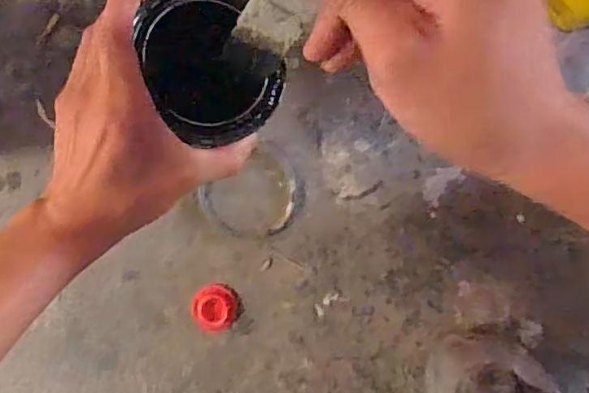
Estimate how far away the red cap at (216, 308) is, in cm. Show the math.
Edge pixels: (190, 308), (241, 308)
Real size ≈ 5.0 cm
Size in pixels = 241 − 190 = 51 px
Focal length ≈ 560 px
Depth = focal length × real size / size in pixels = 560 × 5.0 / 51 = 54.9 cm
